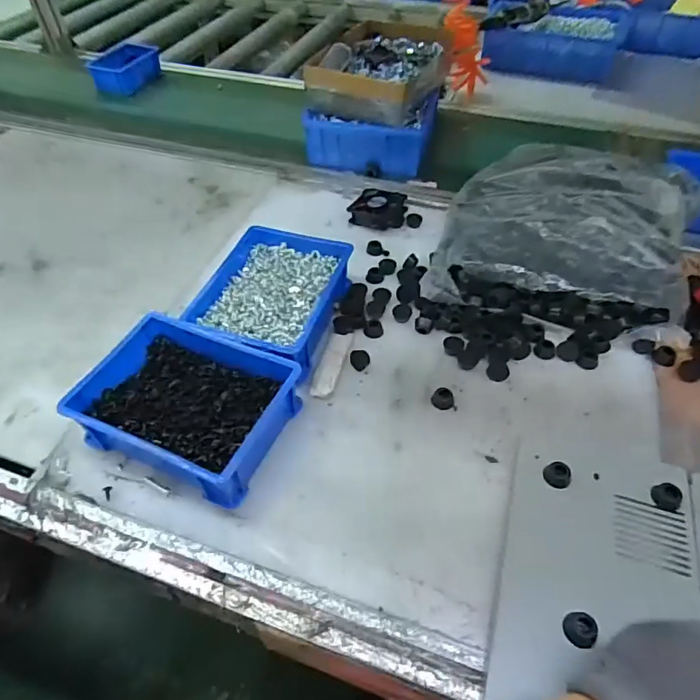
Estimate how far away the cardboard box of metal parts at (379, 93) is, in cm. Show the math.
Opposite edges: (302, 73), (448, 73)
Actual size ≈ 25.0 cm
Size in pixels = 448 - 302 = 146 px
Focal length ≈ 510 px
Depth = focal length * actual size / size in pixels = 510 * 25.0 / 146 = 87.3 cm
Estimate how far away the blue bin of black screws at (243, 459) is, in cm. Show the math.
Opposite edges: (98, 362), (273, 444)
Actual size ≈ 19.9 cm
Size in pixels = sqrt((273 - 98)^2 + (444 - 362)^2) = 193 px
Depth = focal length * actual size / size in pixels = 510 * 19.9 / 193 = 52.6 cm
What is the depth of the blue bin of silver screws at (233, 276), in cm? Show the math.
Opposite edges: (300, 234), (244, 344)
Actual size ≈ 15.2 cm
Size in pixels = sqrt((300 - 244)^2 + (344 - 234)^2) = 123 px
Depth = focal length * actual size / size in pixels = 510 * 15.2 / 123 = 63.0 cm
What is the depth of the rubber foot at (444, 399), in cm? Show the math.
Opposite edges: (430, 399), (454, 399)
Actual size ≈ 2.6 cm
Size in pixels = 454 - 430 = 24 px
Depth = focal length * actual size / size in pixels = 510 * 2.6 / 24 = 55.2 cm
